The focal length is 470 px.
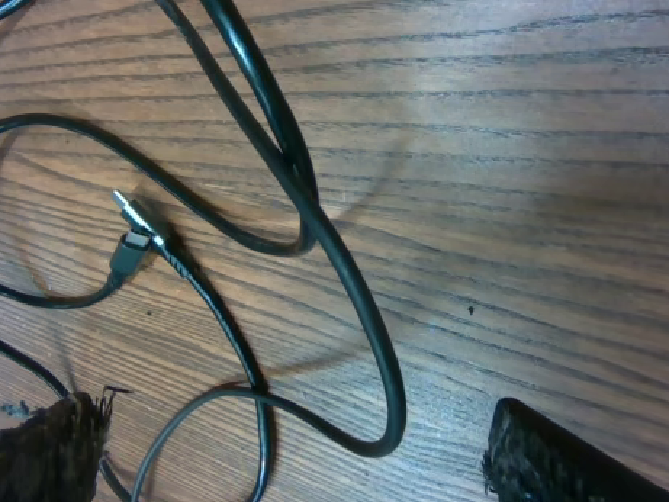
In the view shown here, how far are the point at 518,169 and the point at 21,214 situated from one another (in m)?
0.224

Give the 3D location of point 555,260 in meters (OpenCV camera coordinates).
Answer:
(0.063, 0.003, 0.138)

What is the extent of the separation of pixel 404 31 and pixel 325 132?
0.038m

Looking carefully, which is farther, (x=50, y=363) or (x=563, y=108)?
(x=50, y=363)

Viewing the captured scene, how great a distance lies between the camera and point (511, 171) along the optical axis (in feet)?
0.444

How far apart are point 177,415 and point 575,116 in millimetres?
199

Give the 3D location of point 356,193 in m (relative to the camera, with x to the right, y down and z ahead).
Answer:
(0.007, -0.019, 0.154)

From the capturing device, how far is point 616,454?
14.8 centimetres

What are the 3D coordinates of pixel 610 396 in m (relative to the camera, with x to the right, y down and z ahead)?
(0.081, 0.043, 0.144)

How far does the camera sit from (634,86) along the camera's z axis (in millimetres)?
119

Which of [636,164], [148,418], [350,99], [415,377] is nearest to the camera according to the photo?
[636,164]

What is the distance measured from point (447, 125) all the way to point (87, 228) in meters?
0.162

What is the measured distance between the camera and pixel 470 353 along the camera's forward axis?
0.156 metres

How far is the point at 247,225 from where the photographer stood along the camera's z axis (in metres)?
0.174

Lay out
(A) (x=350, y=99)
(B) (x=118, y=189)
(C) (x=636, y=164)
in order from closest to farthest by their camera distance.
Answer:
(C) (x=636, y=164), (A) (x=350, y=99), (B) (x=118, y=189)

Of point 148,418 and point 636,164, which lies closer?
point 636,164

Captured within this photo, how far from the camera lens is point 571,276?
13.8 centimetres

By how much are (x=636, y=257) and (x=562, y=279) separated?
19 millimetres

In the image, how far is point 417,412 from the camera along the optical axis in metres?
0.170

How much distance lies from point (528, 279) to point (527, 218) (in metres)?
0.018

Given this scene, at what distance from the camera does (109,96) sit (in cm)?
18.0

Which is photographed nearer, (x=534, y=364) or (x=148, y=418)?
(x=534, y=364)

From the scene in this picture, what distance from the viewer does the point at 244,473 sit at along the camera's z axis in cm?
21.4
